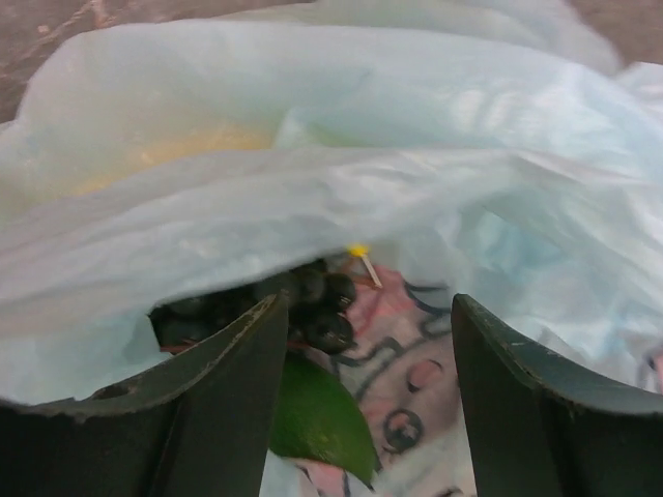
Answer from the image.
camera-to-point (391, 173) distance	130mm.
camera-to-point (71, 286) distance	152mm.
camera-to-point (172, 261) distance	147mm.
